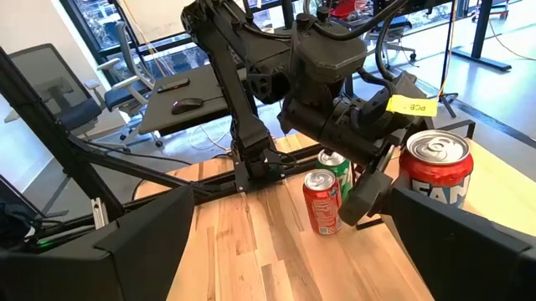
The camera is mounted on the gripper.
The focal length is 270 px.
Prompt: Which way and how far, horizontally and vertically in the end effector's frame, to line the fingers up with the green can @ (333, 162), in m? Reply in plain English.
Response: Aligning the claw with the green can @ (333, 162) in the gripper's own frame takes 0.100 meters right and 0.142 meters down.

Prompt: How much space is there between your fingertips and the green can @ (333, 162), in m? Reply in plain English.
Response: From the fingertips, the distance to the green can @ (333, 162) comes to 0.406 meters.

